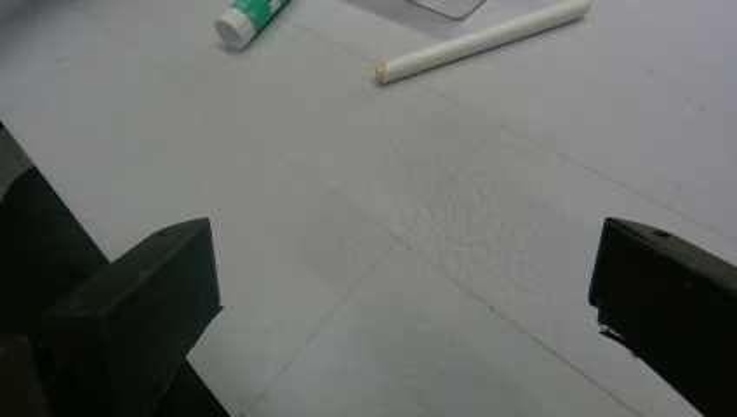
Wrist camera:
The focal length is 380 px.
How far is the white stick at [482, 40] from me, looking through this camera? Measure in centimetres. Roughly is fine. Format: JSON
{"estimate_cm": 24}
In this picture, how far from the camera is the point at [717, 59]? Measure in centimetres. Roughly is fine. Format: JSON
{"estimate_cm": 22}
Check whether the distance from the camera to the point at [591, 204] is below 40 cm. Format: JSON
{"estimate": true}
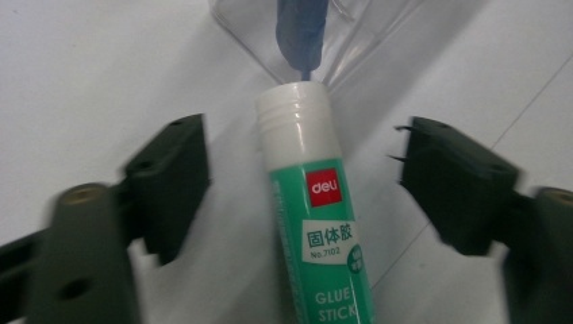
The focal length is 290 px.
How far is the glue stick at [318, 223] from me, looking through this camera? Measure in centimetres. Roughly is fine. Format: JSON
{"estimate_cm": 8}
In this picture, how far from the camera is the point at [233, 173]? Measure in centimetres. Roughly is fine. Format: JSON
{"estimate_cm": 11}
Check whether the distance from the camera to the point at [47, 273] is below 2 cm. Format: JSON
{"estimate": false}
